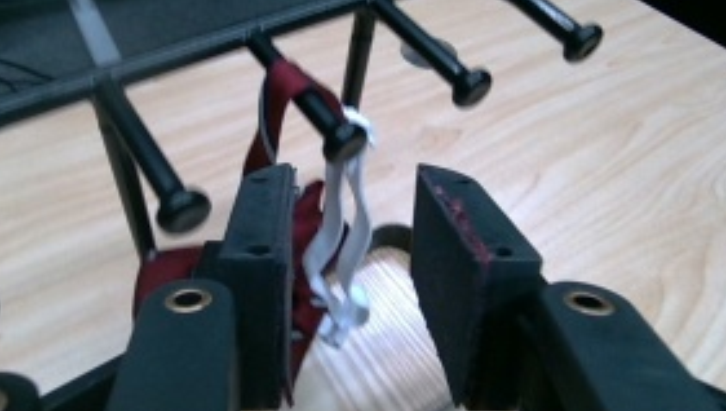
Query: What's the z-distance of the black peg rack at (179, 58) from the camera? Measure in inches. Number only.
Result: 5.9
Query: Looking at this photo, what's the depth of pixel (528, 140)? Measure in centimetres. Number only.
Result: 42.9
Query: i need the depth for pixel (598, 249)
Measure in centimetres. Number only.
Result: 37.2
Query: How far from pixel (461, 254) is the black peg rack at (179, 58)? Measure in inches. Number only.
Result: 4.1
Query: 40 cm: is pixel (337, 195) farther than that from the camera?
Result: No
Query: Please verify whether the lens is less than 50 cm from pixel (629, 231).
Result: Yes
